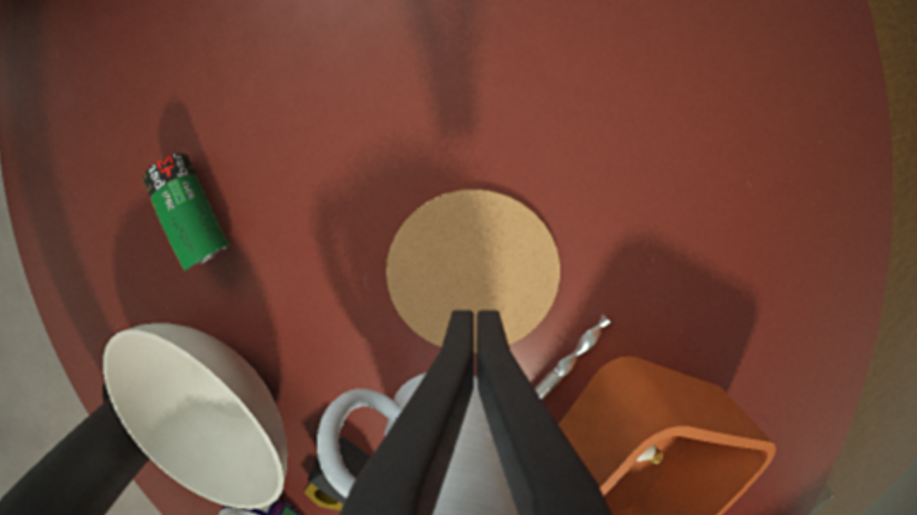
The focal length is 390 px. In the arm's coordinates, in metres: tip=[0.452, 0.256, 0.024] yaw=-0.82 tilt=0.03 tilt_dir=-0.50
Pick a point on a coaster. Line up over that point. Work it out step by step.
Coaster: pixel (473, 263)
Going straight down, the gripper lands at: (472, 274)
Error right in the picture ≈ -0.001 m
Error up in the picture ≈ 0.006 m
Picture right, in the arm's axes = (cos(yaw), sin(yaw)) = (cos(-0.82), sin(-0.82)) = (0.682, -0.731)
Picture up, in the arm's axes = (-sin(yaw), cos(yaw)) = (0.731, 0.682)
Move = error right * picture right + error up * picture up = -0.001 * (0.682, -0.731) + 0.006 * (0.731, 0.682) = (0.004, 0.005) m
Goal = tip + move = (0.452, 0.256) + (0.004, 0.005) = (0.456, 0.261) m
Length of the move = sqrt(0.004^2 + 0.005^2) = 0.006 m
Already lined up (within 0.02 m)? 0.006 < 0.02, so yes
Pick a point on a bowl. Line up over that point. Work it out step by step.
Bowl: pixel (198, 412)
Going straight down, the gripper lands at: (472, 274)
Error right in the picture ≈ -0.214 m
Error up in the picture ≈ -0.125 m
Picture right, in the arm's axes = (cos(yaw), sin(yaw)) = (cos(-0.82), sin(-0.82)) = (0.682, -0.731)
Picture up, in the arm's axes = (-sin(yaw), cos(yaw)) = (0.731, 0.682)
Move = error right * picture right + error up * picture up = -0.214 * (0.682, -0.731) + (-0.125) * (0.731, 0.682) = (-0.237, 0.071) m
Goal = tip + move = (0.452, 0.256) + (-0.237, 0.071) = (0.215, 0.327) m
Length of the move = sqrt((-0.237)^2 + 0.071^2) = 0.247 m
Already lined up (within 0.02 m)? 0.247 >= 0.02, so no
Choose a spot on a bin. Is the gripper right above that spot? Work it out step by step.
Bin: pixel (687, 469)
Going straight down, the gripper lands at: (472, 274)
Error right in the picture ≈ 0.167 m
Error up in the picture ≈ -0.170 m
Picture right, in the arm's axes = (cos(yaw), sin(yaw)) = (cos(-0.82), sin(-0.82)) = (0.682, -0.731)
Picture up, in the arm's axes = (-sin(yaw), cos(yaw)) = (0.731, 0.682)
Move = error right * picture right + error up * picture up = 0.167 * (0.682, -0.731) + (-0.170) * (0.731, 0.682) = (-0.010, -0.238) m
Goal = tip + move = (0.452, 0.256) + (-0.010, -0.238) = (0.442, 0.018) m
Length of the move = sqrt((-0.010)^2 + (-0.238)^2) = 0.238 m
Lined up (within 0.02 m)? 0.238 >= 0.02, so no
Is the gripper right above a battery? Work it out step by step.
Battery: pixel (184, 210)
Going straight down, the gripper lands at: (472, 274)
Error right in the picture ≈ -0.159 m
Error up in the picture ≈ 0.039 m
Picture right, in the arm's axes = (cos(yaw), sin(yaw)) = (cos(-0.82), sin(-0.82)) = (0.682, -0.731)
Picture up, in the arm's axes = (-sin(yaw), cos(yaw)) = (0.731, 0.682)
Move = error right * picture right + error up * picture up = -0.159 * (0.682, -0.731) + 0.039 * (0.731, 0.682) = (-0.080, 0.143) m
Goal = tip + move = (0.452, 0.256) + (-0.080, 0.143) = (0.372, 0.399) m
Length of the move = sqrt((-0.080)^2 + 0.143^2) = 0.164 m
Lined up (within 0.02 m)? 0.164 >= 0.02, so no
